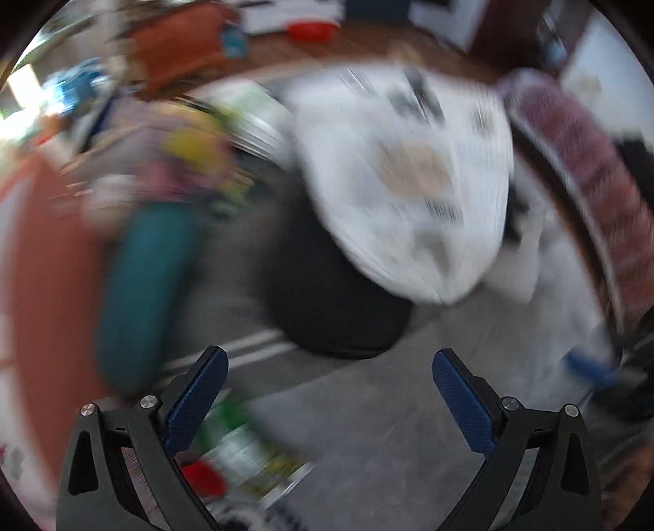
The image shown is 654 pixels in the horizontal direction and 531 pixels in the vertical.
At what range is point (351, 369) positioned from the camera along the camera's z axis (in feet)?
0.52

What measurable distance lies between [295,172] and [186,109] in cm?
10.9

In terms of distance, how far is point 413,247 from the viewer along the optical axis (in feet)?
0.49

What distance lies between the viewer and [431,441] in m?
0.15

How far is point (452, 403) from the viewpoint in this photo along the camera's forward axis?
0.08 metres

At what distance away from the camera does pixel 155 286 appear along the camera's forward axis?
15.4cm

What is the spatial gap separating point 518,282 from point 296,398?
0.707 feet

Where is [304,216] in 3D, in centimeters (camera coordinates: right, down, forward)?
(-1.7, -4.6, 19.0)

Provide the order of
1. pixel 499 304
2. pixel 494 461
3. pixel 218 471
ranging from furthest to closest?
pixel 499 304
pixel 218 471
pixel 494 461

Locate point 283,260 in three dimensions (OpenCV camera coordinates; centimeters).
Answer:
(-3.1, -1.1, 17.8)

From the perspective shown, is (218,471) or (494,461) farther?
(218,471)

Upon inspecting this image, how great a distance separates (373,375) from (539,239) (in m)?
0.23

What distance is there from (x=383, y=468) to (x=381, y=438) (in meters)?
0.03

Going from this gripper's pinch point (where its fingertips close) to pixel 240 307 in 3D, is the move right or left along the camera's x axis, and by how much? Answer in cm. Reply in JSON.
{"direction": "left", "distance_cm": 6.0}

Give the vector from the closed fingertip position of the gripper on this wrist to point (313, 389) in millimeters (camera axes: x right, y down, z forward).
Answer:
(-8, 39, 21)

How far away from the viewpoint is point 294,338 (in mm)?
162

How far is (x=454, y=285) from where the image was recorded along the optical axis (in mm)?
151

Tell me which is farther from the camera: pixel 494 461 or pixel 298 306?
pixel 298 306

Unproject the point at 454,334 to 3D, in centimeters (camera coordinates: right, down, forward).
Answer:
(9.7, 4.4, 17.0)

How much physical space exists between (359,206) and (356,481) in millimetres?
190

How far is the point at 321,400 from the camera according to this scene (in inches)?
5.90

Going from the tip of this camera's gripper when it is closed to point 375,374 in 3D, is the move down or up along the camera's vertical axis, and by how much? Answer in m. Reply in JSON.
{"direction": "down", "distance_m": 0.031}

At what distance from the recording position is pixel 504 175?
0.486 feet

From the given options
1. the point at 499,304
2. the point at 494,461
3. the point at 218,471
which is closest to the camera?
the point at 494,461

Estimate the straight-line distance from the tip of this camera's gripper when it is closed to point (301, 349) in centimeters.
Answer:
3.7

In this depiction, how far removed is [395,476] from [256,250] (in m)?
0.20

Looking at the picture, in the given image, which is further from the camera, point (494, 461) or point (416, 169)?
point (416, 169)
